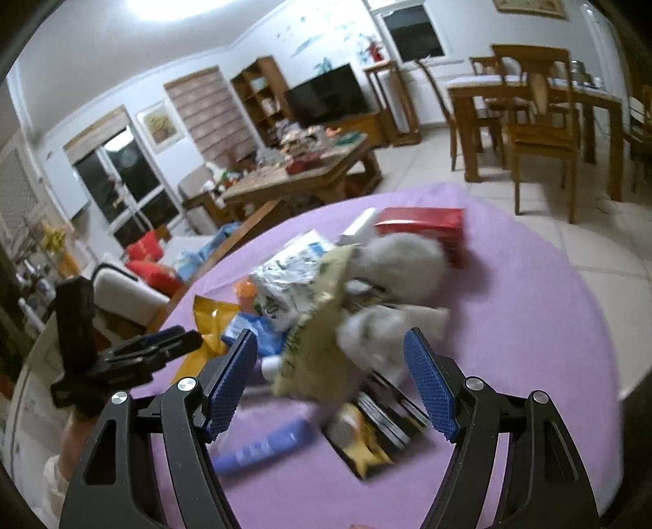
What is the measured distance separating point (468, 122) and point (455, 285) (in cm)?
181.9

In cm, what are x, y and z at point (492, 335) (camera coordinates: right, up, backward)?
(13.1, -4.9, -16.7)

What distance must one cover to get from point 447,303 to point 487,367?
0.236 ft

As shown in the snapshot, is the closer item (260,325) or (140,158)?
(260,325)

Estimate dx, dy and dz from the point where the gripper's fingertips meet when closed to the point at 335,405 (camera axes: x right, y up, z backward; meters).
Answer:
(0.004, -0.068, -0.051)

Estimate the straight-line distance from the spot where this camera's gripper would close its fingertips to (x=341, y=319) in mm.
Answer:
60

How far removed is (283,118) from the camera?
11.984 ft

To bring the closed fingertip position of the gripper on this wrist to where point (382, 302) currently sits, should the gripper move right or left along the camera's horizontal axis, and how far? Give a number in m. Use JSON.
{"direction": "right", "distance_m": 0.041}

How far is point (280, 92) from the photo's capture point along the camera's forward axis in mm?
3227

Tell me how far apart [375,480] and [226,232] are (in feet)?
3.56

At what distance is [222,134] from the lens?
135.04 inches

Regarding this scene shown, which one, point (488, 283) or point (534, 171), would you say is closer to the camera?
point (488, 283)

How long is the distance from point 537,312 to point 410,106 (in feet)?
10.82

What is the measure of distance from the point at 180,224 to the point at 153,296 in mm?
2887

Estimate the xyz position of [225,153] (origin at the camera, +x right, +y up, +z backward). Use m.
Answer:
(-1.679, 1.957, -3.539)

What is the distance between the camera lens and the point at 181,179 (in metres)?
3.09

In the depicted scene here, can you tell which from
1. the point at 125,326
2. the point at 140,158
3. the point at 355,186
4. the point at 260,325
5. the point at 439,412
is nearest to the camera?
the point at 439,412

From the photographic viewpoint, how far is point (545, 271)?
0.567ft

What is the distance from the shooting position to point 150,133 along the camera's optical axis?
254.7 centimetres

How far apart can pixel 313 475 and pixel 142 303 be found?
903 mm

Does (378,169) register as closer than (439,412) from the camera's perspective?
No

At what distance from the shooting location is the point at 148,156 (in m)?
2.63

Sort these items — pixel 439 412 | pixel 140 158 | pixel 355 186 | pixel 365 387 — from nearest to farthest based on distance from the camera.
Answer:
1. pixel 439 412
2. pixel 365 387
3. pixel 355 186
4. pixel 140 158

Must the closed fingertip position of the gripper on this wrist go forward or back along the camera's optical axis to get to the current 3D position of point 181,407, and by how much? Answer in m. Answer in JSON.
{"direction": "back", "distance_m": 0.069}

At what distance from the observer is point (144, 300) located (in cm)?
74.5

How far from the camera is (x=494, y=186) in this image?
152.0 centimetres

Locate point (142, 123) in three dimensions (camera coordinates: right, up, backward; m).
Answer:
(-2.681, 2.163, -2.403)
